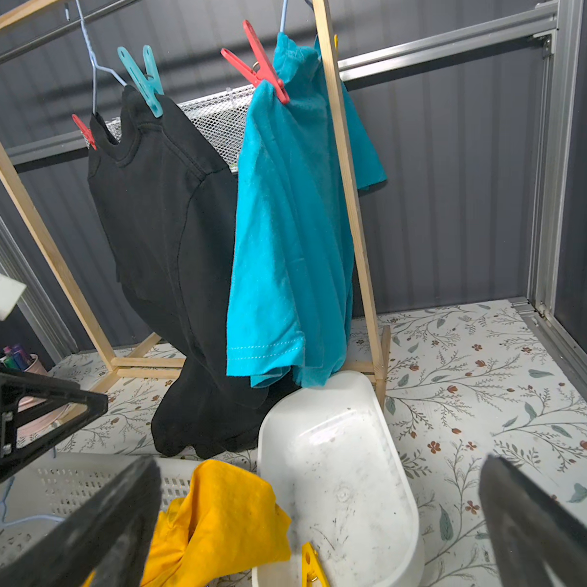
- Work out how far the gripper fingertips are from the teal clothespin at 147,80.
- 364 mm.
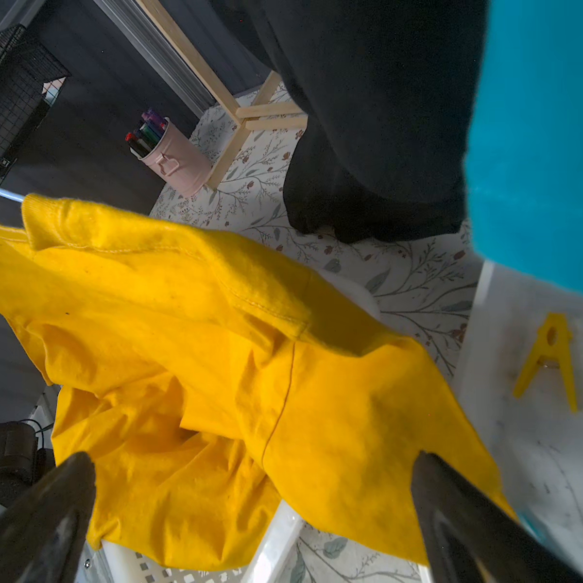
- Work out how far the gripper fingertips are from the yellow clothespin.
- 226 mm.
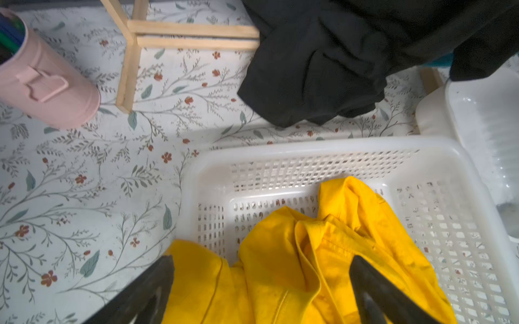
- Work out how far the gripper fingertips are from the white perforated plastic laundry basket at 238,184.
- 151 mm.
